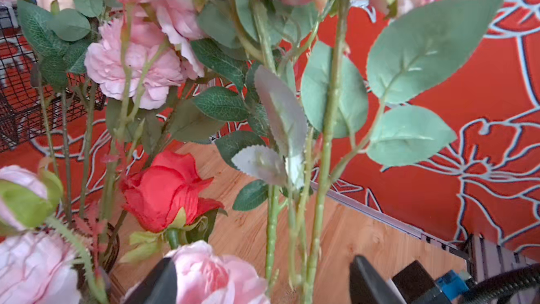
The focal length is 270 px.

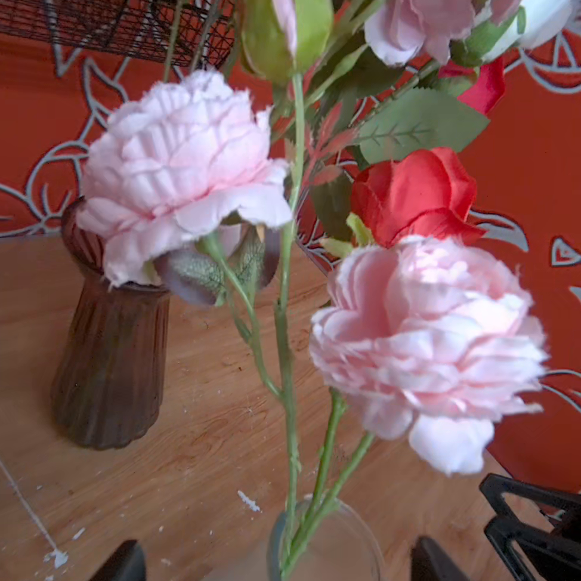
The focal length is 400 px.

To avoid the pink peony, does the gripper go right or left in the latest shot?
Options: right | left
left
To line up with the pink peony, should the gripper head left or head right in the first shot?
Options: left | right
left
